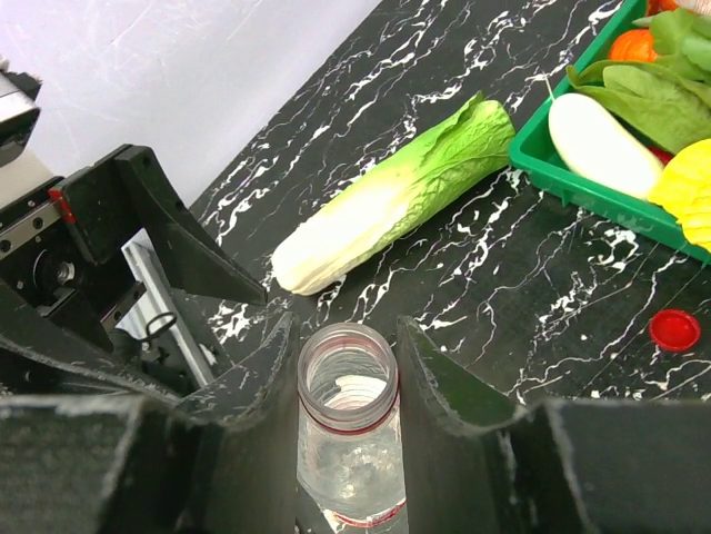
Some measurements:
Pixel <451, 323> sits 0.437 m from the camera.
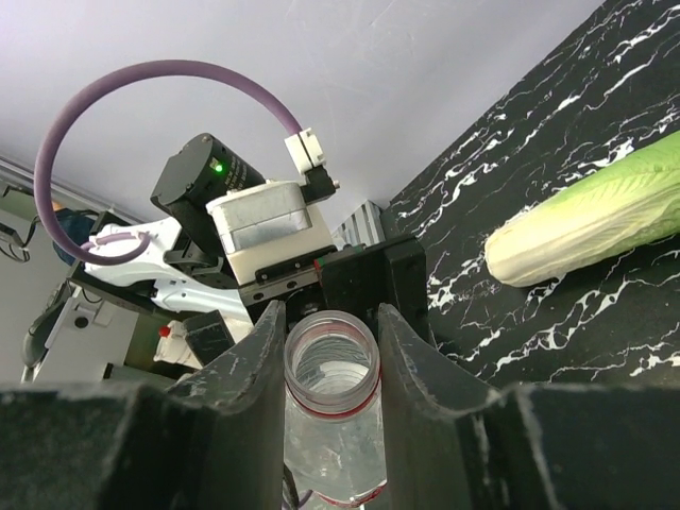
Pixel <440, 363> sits 0.089 m from the camera.
